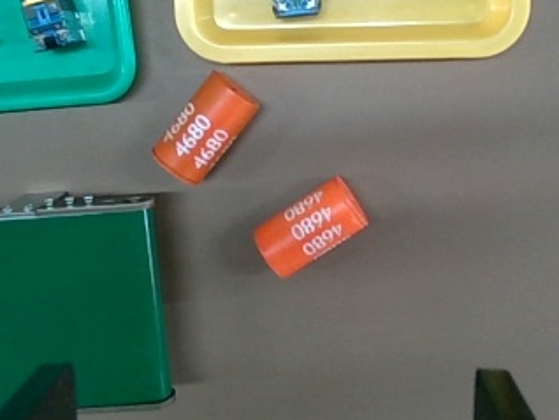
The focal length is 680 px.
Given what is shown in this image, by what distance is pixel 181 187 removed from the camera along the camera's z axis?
56.0 cm

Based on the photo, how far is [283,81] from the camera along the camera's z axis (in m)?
0.533

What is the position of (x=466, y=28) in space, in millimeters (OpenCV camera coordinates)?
(145, -140, 508)

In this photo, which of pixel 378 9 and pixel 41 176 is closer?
pixel 378 9

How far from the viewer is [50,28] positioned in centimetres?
50.0

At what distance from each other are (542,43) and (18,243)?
0.422 meters

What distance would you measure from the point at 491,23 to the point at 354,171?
0.158 m

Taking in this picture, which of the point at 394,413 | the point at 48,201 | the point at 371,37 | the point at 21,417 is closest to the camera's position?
the point at 21,417

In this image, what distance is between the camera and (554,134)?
52.9cm

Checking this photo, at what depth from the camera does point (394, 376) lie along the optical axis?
0.592 m

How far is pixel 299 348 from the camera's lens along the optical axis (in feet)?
1.936

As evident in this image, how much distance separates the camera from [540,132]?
20.84 inches

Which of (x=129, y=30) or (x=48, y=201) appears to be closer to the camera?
(x=129, y=30)

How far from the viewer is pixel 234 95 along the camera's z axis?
51.2 centimetres

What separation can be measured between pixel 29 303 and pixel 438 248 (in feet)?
1.045

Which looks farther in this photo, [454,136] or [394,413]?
[394,413]

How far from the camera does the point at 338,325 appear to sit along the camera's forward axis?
1.911 ft

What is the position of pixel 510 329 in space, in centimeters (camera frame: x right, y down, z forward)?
(19.5, 10.0, 57.4)

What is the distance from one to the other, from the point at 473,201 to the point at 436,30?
0.141 meters

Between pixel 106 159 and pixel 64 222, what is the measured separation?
7.6cm

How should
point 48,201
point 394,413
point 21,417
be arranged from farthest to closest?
point 394,413 > point 48,201 > point 21,417

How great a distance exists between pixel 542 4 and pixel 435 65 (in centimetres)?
9.6

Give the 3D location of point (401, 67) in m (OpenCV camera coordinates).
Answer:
(0.096, -0.112, 0.524)
